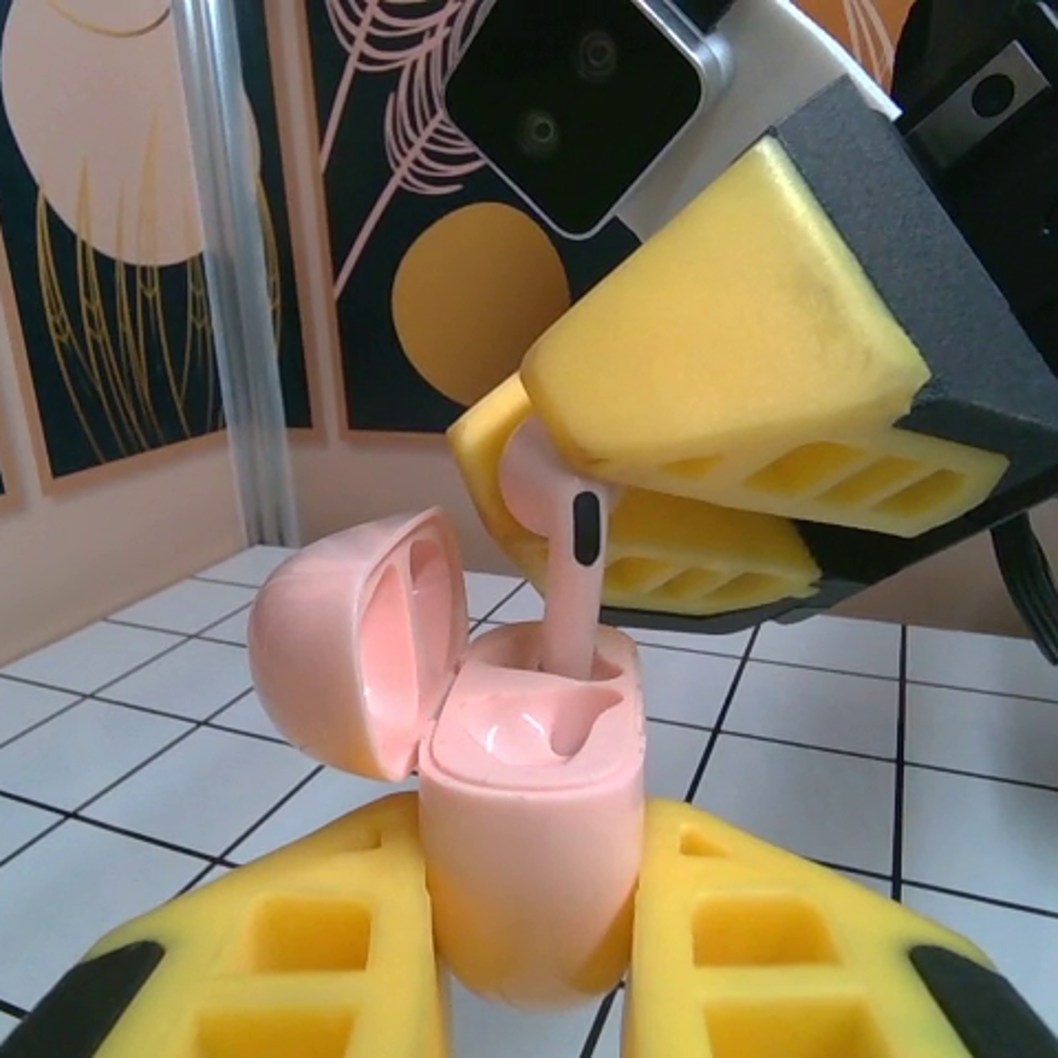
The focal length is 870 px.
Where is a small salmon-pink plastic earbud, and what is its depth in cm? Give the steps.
Position in the image: (574, 578)
Opposite edges: (541, 422), (592, 663)
Span in pixels = √((592 - 541)² + (663 - 422)²) = 246 px
Real span ≈ 2.7 cm
Depth = focal length × real span / span in pixels = 870 × 2.7 / 246 = 9.5 cm
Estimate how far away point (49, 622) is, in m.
0.717
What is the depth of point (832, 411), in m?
0.088
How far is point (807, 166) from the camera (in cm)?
9.5
